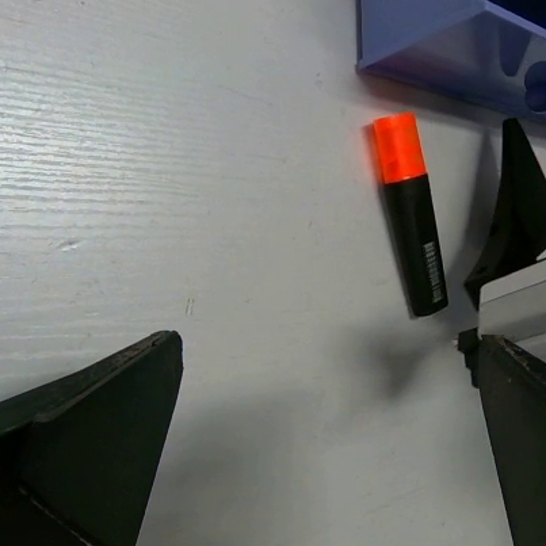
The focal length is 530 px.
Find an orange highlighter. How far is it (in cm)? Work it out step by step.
Location: (408, 205)
Edges: (393, 115), (429, 315)
Span in the image = sqrt((429 - 393)^2 + (315 - 115)^2) = 203 px
True span: about 10.5 cm
Depth = focal length * true span / span in the image = 530 * 10.5 / 203 = 27.4 cm
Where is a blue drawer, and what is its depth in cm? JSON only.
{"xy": [487, 30], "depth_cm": 22.4}
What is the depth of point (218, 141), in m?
0.219
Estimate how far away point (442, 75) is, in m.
0.278
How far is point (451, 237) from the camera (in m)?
0.313
